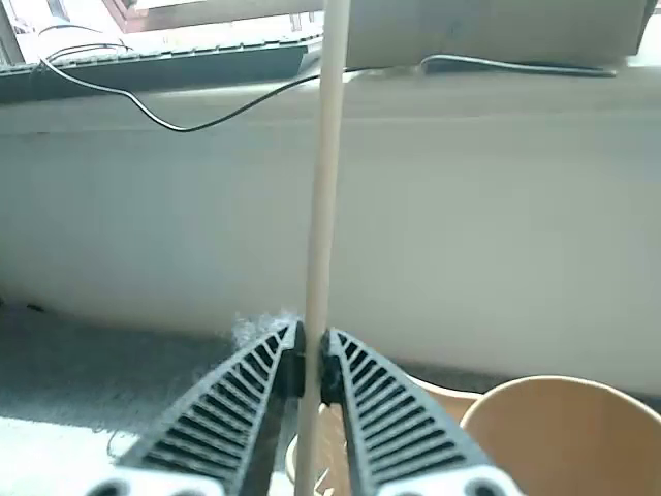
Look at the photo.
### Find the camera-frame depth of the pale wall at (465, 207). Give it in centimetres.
35.6 cm

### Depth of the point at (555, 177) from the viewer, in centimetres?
32.2 cm

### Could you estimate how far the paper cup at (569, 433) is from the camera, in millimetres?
183 mm

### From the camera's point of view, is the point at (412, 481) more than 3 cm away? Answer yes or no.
yes

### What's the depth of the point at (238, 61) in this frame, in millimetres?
337 mm

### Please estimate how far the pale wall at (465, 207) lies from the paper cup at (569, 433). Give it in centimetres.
20.2 cm

